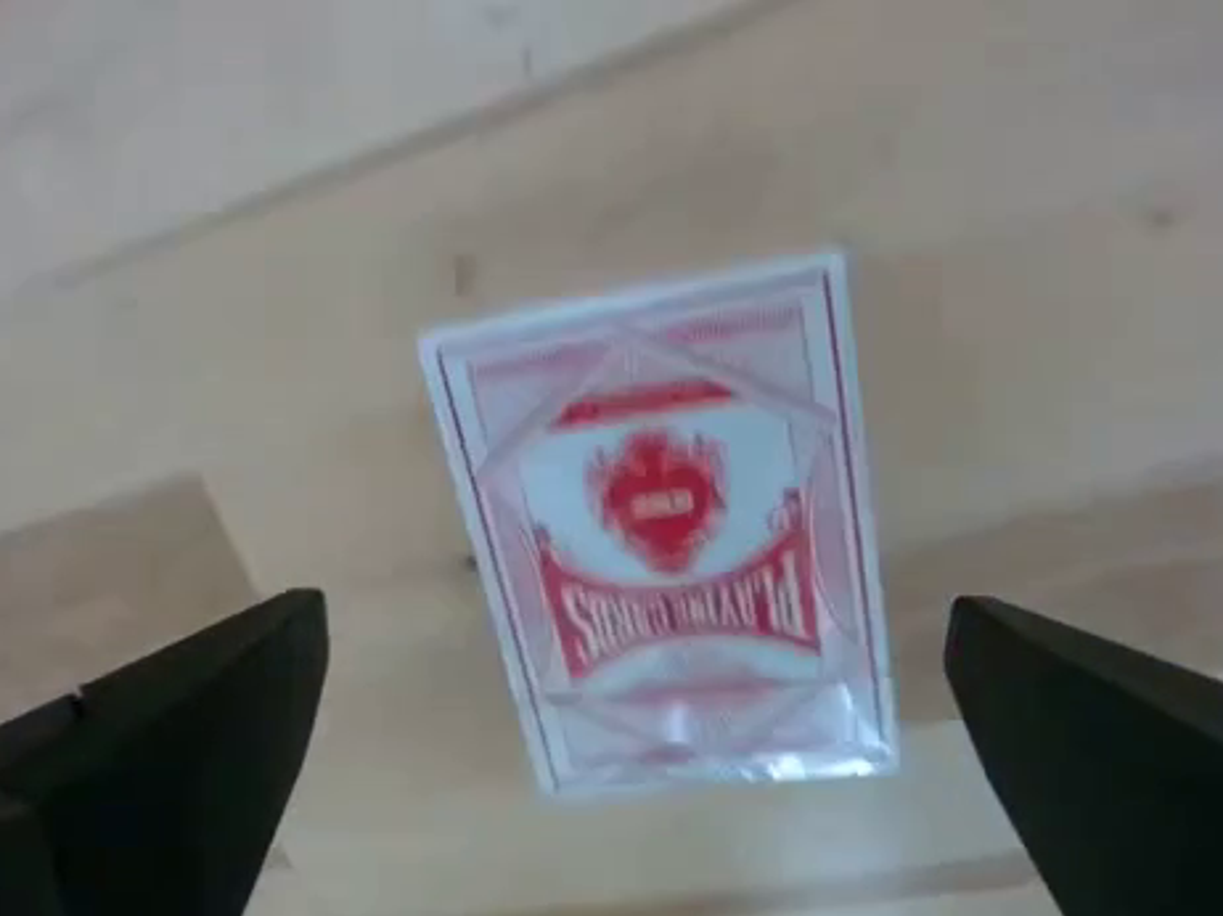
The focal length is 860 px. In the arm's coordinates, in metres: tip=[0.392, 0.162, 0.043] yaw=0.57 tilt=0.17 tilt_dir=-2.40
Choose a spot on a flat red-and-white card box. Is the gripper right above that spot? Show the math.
Flat red-and-white card box: at (668, 522)
Going straight down, the gripper lands at: (671, 476)
Error right in the picture ≈ 0.000 m
Error up in the picture ≈ -0.009 m
Picture right, in the arm's axes = (cos(yaw), sin(yaw)) = (cos(0.57), sin(0.57)) = (0.842, 0.540)
Picture up, in the arm's axes = (-sin(yaw), cos(yaw)) = (-0.540, 0.842)
Move = error right × picture right + error up × picture up = 0.000 × (0.842, 0.540) + (-0.009) × (-0.540, 0.842) = (0.005, -0.008) m
Goal = tip + move = (0.392, 0.162) + (0.005, -0.008) = (0.397, 0.154) m
Length of the move = √(0.005² + (-0.008)²) = 0.009 m
Lined up (within 0.02 m)? 0.009 < 0.02, so yes
